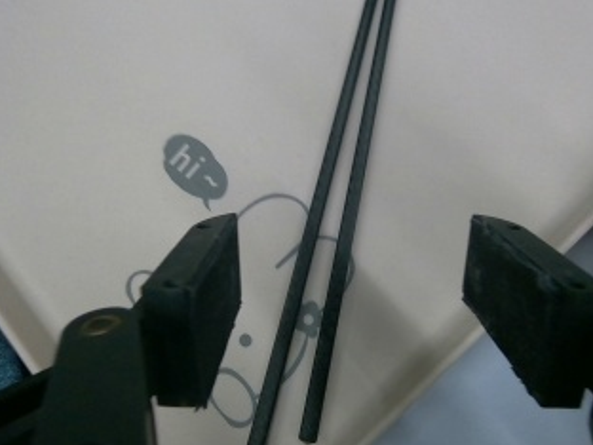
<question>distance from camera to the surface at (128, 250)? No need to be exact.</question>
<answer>About 0.16 m</answer>
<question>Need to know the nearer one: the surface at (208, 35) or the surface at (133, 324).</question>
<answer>The surface at (133, 324)</answer>
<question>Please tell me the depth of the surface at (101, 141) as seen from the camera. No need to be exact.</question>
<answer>About 0.17 m</answer>
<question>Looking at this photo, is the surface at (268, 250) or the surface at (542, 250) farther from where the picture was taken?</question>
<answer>The surface at (268, 250)</answer>
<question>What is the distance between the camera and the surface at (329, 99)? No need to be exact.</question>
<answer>About 0.16 m</answer>
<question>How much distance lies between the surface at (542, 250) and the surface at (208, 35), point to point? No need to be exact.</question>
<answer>About 0.15 m</answer>
